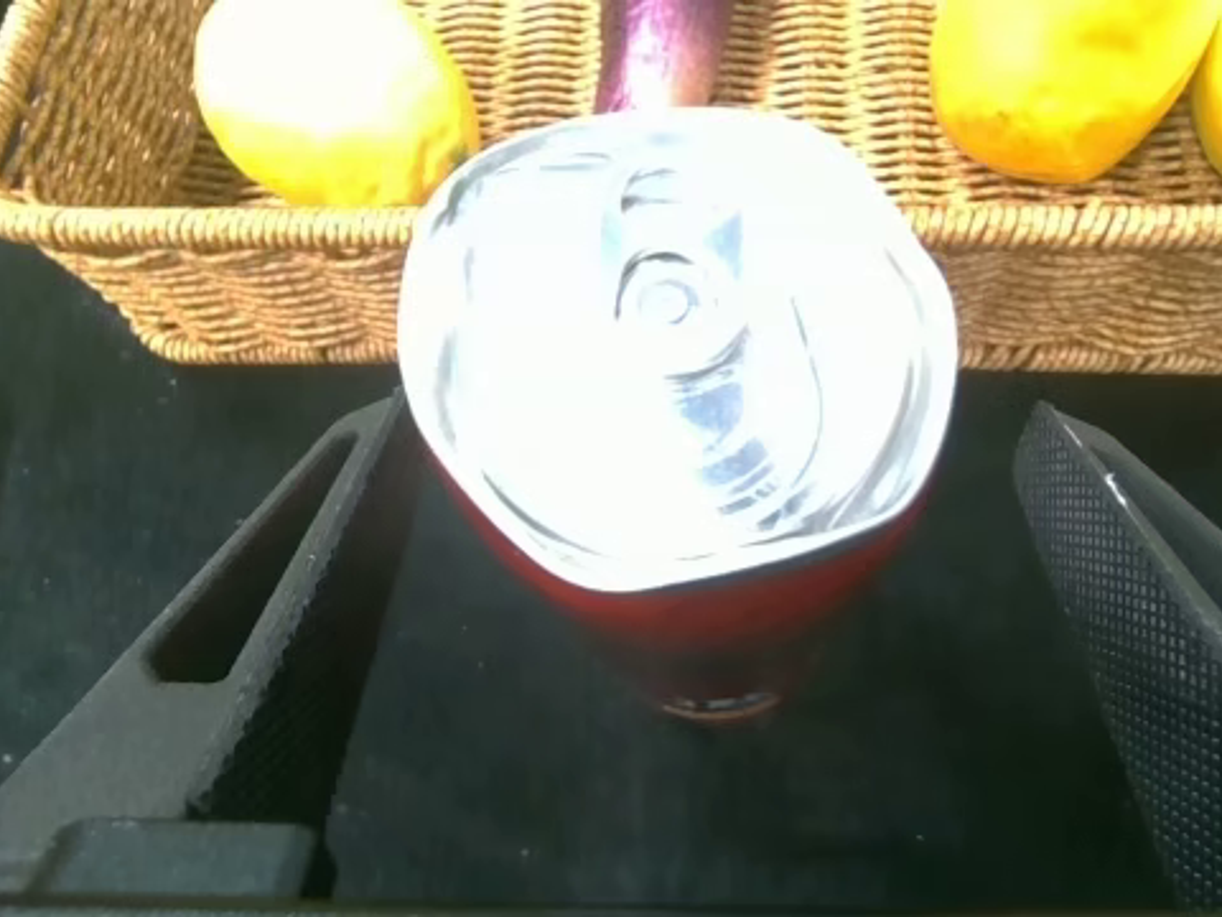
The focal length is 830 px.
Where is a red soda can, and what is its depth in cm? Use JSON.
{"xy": [675, 459], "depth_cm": 8.1}
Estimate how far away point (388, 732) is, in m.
0.213
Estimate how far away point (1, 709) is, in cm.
22.3
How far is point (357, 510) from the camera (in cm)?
10.3
